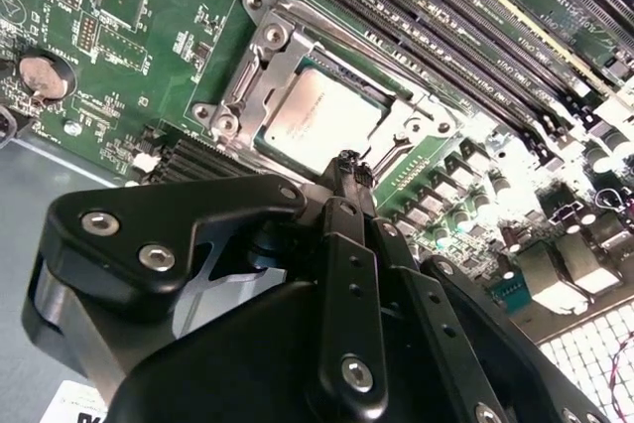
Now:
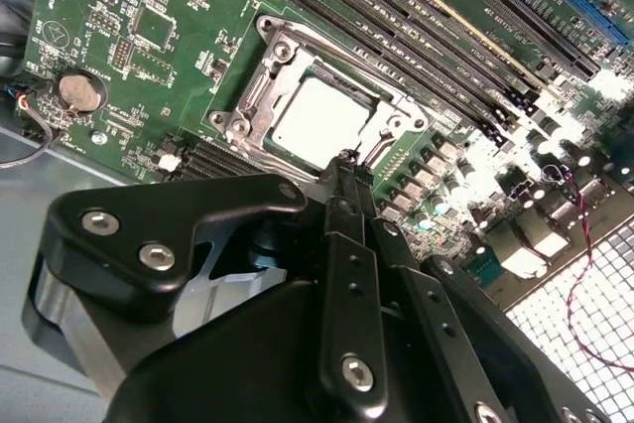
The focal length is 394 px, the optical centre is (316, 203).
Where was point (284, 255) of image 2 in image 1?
on the gripper
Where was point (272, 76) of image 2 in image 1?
[263, 66]
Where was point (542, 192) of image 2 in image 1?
[593, 216]
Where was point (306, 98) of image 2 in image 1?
[304, 93]
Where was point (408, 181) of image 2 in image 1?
[427, 193]
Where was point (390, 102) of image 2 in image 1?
[408, 101]
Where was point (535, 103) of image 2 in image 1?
[597, 111]
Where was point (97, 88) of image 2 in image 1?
[62, 73]
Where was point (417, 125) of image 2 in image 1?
[441, 129]
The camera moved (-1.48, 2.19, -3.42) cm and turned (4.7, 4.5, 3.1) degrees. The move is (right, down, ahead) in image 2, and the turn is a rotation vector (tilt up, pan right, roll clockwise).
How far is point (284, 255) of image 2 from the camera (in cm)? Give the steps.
Same point in image 1: it moves with the camera, so can't triangulate
Depth: about 11.1 cm
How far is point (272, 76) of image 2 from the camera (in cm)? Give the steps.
Same point in image 1: (263, 66)
Lens distortion: small
With the camera's turn undone = (263, 66) rotated by (-4.7, -4.5, -3.1) degrees = (226, 103)
Disparity in x = 226 - 272 = -46 px
Pixels from centre = 226 - 316 = -90 px
Depth = (focal length * move right - pixels from centre * move ahead) / disparity = (394 * (-1.48) - (-90) * (-3.42)) / (-46) = (-583.12 - 307.8) / (-46) = -890.92 / (-46) = 19.4 cm
